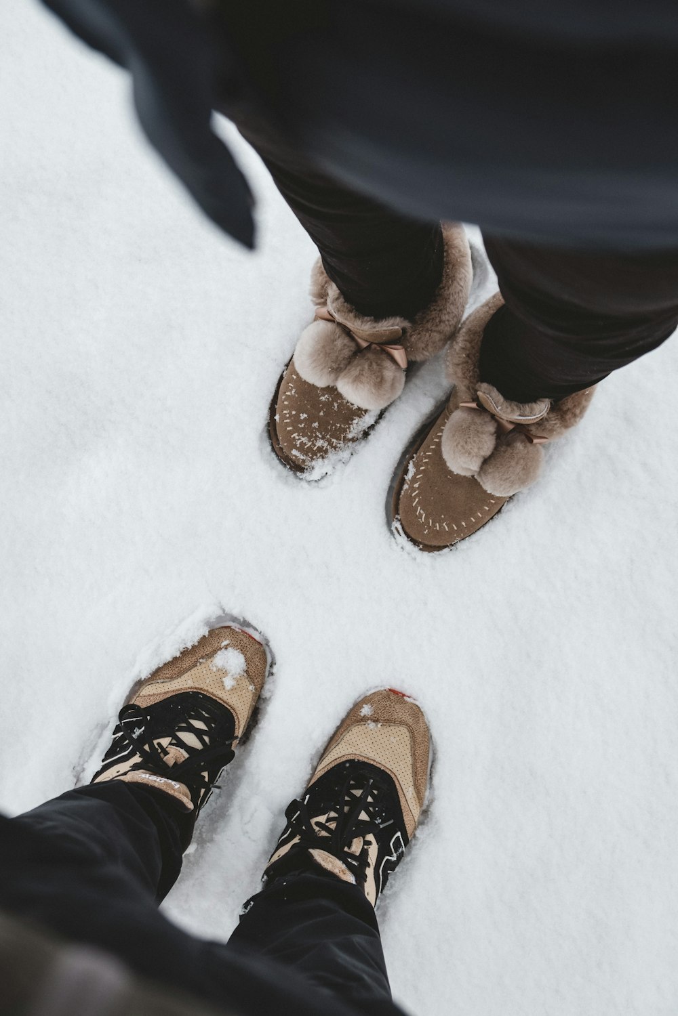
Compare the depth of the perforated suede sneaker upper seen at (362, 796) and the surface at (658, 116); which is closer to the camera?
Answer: surface at (658, 116)
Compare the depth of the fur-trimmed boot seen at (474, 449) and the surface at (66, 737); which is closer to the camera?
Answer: fur-trimmed boot seen at (474, 449)
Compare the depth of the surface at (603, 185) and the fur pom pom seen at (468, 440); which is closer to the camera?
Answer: surface at (603, 185)
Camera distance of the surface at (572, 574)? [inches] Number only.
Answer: 27.9
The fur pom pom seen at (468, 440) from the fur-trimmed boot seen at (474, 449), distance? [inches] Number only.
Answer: 0.4
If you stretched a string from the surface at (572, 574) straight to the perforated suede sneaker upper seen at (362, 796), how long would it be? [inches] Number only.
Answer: 12.2
